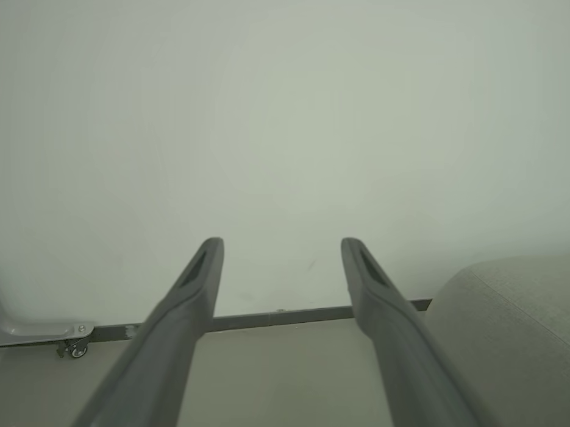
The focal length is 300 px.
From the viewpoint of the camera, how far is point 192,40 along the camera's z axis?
57.1cm

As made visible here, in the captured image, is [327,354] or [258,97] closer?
[258,97]

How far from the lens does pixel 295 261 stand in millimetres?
801

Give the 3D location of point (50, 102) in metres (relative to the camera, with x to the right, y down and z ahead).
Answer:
(-0.448, -0.213, 0.559)

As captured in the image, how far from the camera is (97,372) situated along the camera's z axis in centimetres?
64.4

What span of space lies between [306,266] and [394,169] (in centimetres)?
34.9

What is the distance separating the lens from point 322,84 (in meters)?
0.646

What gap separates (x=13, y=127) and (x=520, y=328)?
0.992m

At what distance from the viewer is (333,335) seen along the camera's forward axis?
2.797ft

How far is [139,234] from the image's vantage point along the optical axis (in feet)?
2.233

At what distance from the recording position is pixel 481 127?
0.749m

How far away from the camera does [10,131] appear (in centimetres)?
55.9

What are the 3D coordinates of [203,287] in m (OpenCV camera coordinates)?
(-0.023, 0.021, 0.082)

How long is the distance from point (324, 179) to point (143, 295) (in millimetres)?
541

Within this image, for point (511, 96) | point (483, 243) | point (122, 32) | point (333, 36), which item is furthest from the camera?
point (483, 243)

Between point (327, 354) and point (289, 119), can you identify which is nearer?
point (289, 119)

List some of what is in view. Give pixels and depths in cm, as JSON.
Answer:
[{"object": "seat", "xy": [537, 323], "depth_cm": 45.4}]

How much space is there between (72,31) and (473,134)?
2.979 feet
